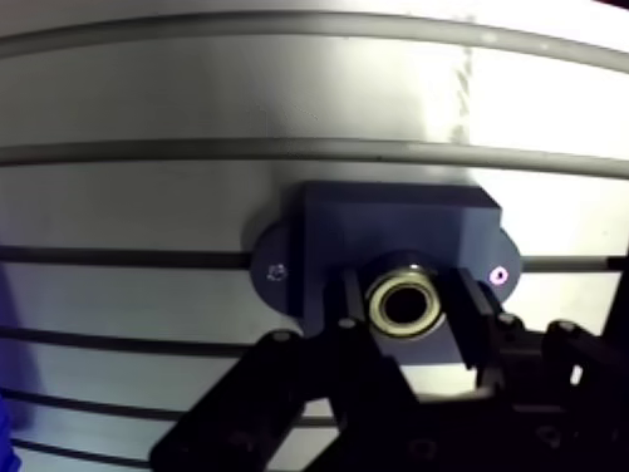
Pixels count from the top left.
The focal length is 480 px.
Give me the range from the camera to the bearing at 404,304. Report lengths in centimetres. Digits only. 18.4
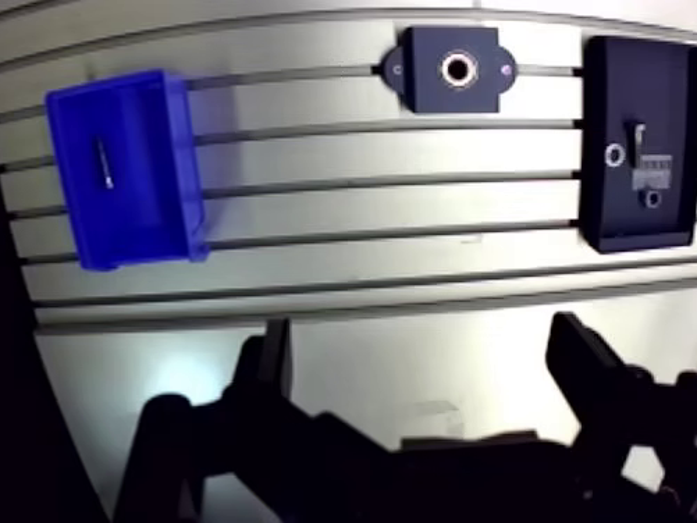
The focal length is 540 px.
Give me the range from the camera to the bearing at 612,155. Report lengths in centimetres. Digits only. 46.7
